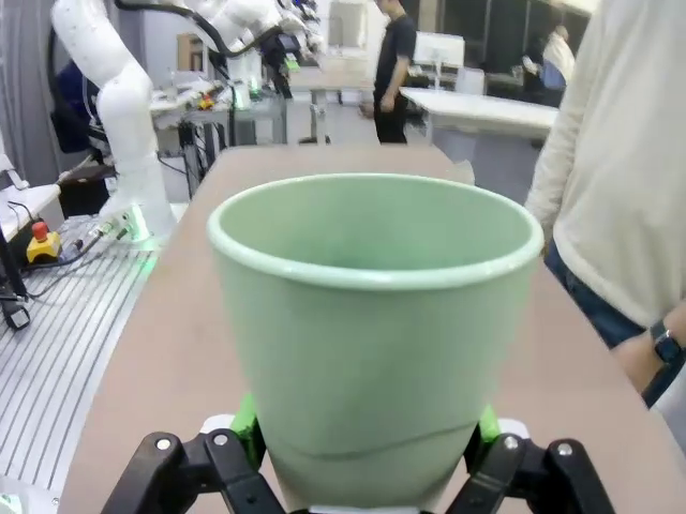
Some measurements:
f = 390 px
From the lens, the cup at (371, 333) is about 6 centimetres away.
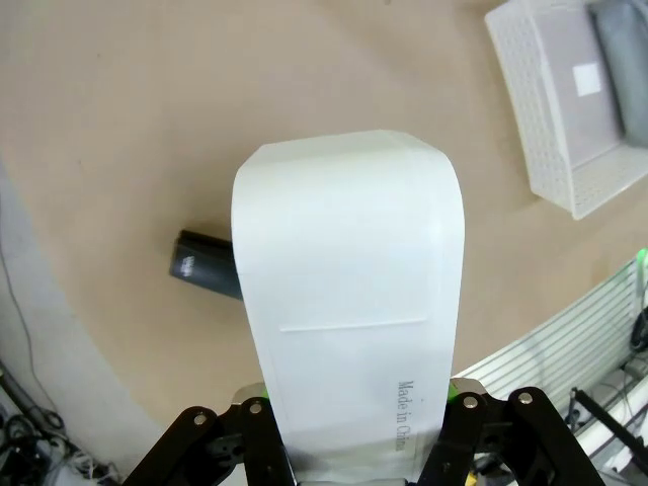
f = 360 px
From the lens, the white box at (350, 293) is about 8 centimetres away.
